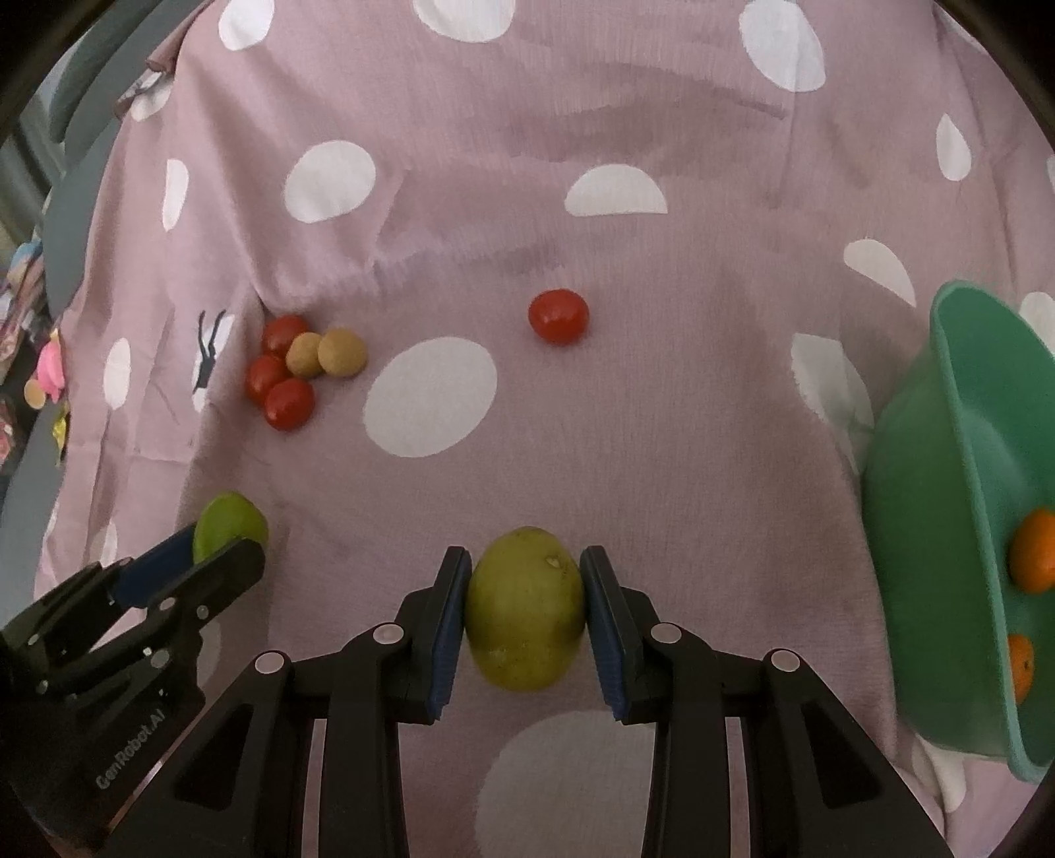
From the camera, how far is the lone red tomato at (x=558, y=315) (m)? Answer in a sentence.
The estimated depth of the lone red tomato at (x=558, y=315) from the camera is 0.177m.
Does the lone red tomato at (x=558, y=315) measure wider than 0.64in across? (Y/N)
Y
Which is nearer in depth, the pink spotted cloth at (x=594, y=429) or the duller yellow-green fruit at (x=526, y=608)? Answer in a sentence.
Checking the pink spotted cloth at (x=594, y=429) against the duller yellow-green fruit at (x=526, y=608), the one with less depth is the duller yellow-green fruit.
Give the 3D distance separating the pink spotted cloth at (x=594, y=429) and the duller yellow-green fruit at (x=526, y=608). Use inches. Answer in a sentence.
The segment joining the pink spotted cloth at (x=594, y=429) and the duller yellow-green fruit at (x=526, y=608) has a length of 3.6in.
